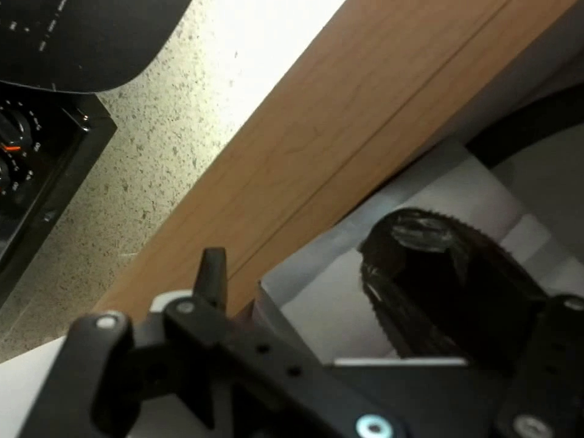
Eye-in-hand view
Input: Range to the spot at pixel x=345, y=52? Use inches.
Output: Around 7.5 inches
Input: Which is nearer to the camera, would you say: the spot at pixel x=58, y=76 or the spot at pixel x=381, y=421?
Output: The spot at pixel x=381, y=421
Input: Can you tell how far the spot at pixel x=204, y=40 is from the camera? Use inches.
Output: Around 21.9 inches
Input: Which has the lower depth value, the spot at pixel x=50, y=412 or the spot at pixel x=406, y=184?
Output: The spot at pixel x=50, y=412
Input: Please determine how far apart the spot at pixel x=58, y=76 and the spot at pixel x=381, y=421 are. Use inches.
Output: Around 22.3 inches
